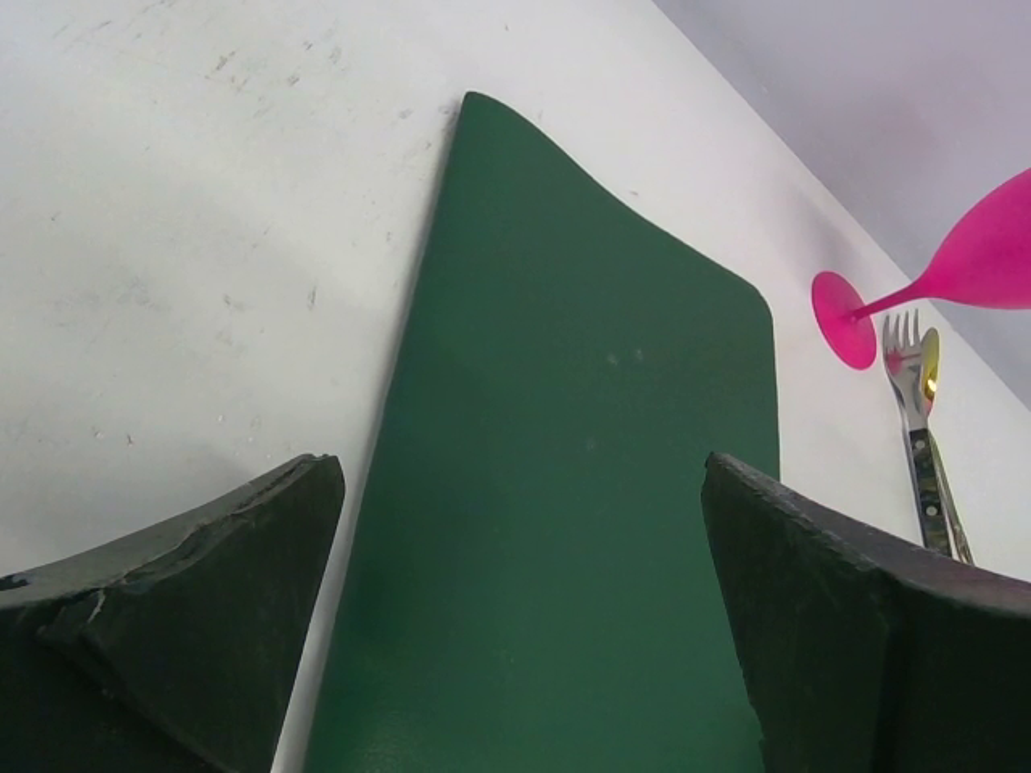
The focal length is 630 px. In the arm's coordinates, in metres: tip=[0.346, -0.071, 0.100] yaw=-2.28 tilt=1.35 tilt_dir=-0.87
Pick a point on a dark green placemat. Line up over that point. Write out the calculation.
Dark green placemat: pixel (532, 619)
Spot straight below the gripper: (381, 525)
Gap right in the image ≈ 0.061 m
Gap up in the image ≈ -0.025 m
Image right, in the arm's axes = (cos(yaw), sin(yaw)) = (cos(-2.28), sin(-2.28)) = (-0.651, -0.759)
Image up, in the arm's axes = (-sin(yaw), cos(yaw)) = (0.759, -0.651)
Move = gap right * image right + gap up * image up = 0.061 * (-0.651, -0.759) + (-0.025) * (0.759, -0.651) = (-0.059, -0.030) m
Target = tip + move = (0.346, -0.071) + (-0.059, -0.030) = (0.287, -0.101) m
Distance to move = sqrt((-0.059)^2 + (-0.030)^2) = 0.066 m
Lined up before the move (within 0.02 m)? 0.066 >= 0.02, so no
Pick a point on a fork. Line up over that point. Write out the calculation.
Fork: pixel (899, 342)
Spot straight below the gripper: (381, 525)
Gap right in the image ≈ 0.385 m
Gap up in the image ≈ 0.183 m
Image right, in the arm's axes = (cos(yaw), sin(yaw)) = (cos(-2.28), sin(-2.28)) = (-0.651, -0.759)
Image up, in the arm's axes = (-sin(yaw), cos(yaw)) = (0.759, -0.651)
Move = gap right * image right + gap up * image up = 0.385 * (-0.651, -0.759) + 0.183 * (0.759, -0.651) = (-0.112, -0.411) m
Target = tip + move = (0.346, -0.071) + (-0.112, -0.411) = (0.234, -0.482) m
Distance to move = sqrt((-0.112)^2 + (-0.411)^2) = 0.426 m
Lined up before the move (within 0.02 m)? 0.426 >= 0.02, so no
